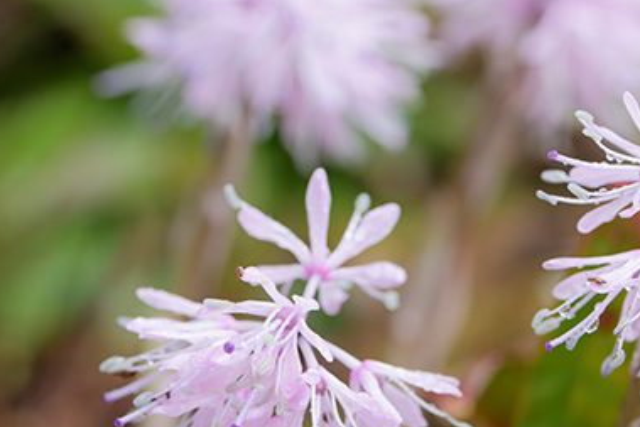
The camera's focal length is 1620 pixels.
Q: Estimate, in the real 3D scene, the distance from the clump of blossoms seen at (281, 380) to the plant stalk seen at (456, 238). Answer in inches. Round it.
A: 5
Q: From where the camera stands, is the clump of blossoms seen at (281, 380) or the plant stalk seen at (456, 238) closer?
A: clump of blossoms
